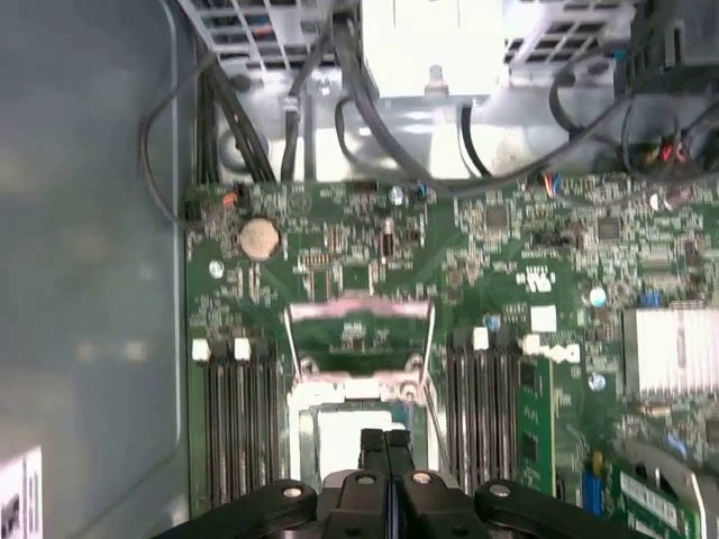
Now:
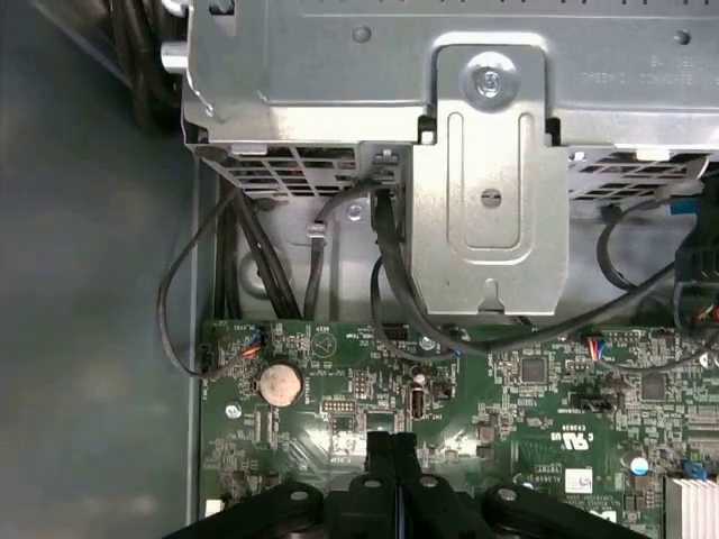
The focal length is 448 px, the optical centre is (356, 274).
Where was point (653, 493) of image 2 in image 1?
[612, 325]
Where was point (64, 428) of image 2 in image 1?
[53, 185]
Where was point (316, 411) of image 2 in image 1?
[294, 264]
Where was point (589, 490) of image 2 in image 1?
[553, 327]
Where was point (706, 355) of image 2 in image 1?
[655, 196]
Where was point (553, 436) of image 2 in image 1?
[518, 278]
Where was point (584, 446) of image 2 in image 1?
[547, 287]
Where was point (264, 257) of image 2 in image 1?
[241, 129]
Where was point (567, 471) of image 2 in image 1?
[533, 309]
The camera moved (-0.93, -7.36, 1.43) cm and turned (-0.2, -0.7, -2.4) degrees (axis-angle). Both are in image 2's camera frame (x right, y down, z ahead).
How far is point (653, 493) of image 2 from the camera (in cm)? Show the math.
Same point in image 1: (612, 325)
Lens distortion: small
Corrected for the turn = (612, 325) rotated by (0.2, 0.7, 2.4) degrees = (617, 335)
Parallax in y = 335 − 493 = -158 px
Pixels from centre = 335 − 274 = 61 px
Depth = (focal length × move down − pixels from centre × move ahead) / parallax = (448 × (-7.36) − 61 × 1.43) / (-158) = (-3297.28 − 87.23) / (-158) = -3384.51 / (-158) = 21.4 cm
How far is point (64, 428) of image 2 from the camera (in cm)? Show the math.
Same point in image 1: (53, 185)
Lens distortion: small
Corrected for the turn = (53, 185) rotated by (0.2, 0.7, 2.4) degrees = (65, 172)
Parallax in y = 172 − 428 = -256 px
Pixels from centre = 172 − 274 = -102 px
Depth = (focal length × move down − pixels from centre × move ahead) / parallax = (448 × (-7.36) − (-102) × 1.43) / (-256) = (-3297.28 − (-145.86)) / (-256) = -3151.42 / (-256) = 12.3 cm
